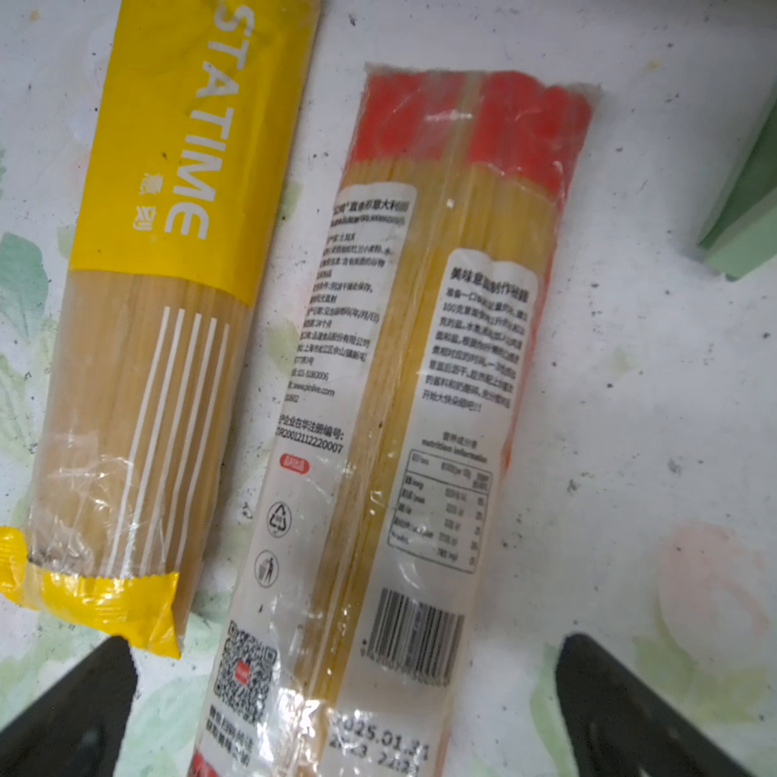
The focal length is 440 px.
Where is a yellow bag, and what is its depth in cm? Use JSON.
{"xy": [168, 303], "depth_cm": 15.9}
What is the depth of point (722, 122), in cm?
16.6
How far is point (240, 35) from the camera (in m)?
0.176
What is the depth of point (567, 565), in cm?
15.6
